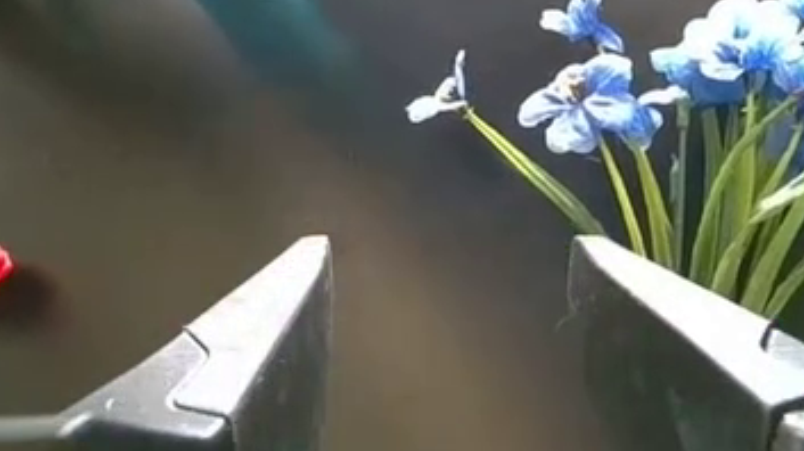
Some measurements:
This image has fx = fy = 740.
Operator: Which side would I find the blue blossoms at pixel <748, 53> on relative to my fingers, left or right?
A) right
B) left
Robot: A
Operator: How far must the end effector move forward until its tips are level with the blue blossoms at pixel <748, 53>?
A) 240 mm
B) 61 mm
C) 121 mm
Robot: C
